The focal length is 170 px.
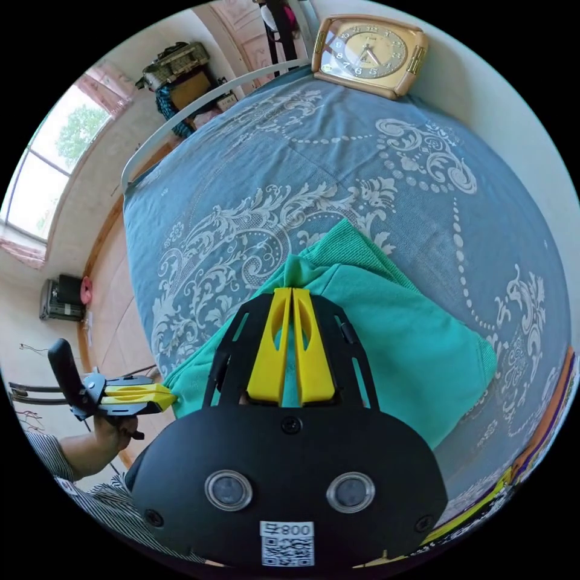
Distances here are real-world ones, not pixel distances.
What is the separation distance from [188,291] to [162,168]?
2.080 ft

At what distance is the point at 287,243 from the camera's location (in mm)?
288

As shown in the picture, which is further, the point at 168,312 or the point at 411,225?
the point at 168,312

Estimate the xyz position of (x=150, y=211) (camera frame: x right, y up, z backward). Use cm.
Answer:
(-48.8, 29.0, -42.0)

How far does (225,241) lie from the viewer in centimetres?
31.9

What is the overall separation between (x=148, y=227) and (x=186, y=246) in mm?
246

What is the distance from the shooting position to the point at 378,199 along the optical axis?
0.26 meters

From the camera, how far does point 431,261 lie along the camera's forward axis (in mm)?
227

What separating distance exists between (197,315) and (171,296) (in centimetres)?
10.1

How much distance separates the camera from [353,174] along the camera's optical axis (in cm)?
28.0

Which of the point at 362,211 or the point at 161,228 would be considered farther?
the point at 161,228

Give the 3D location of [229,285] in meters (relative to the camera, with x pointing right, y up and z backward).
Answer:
(-0.115, 0.018, -0.299)

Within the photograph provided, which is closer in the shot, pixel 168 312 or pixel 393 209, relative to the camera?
pixel 393 209

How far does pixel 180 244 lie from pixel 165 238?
8.2 cm

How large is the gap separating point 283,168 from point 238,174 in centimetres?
11.7

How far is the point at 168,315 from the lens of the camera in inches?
12.70

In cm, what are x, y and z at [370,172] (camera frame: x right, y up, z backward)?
(16.0, 25.2, -27.3)

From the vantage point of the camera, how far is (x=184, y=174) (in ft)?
1.34

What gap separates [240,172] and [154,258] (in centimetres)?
32.6

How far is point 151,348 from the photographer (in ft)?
1.06

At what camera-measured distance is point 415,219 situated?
242 mm
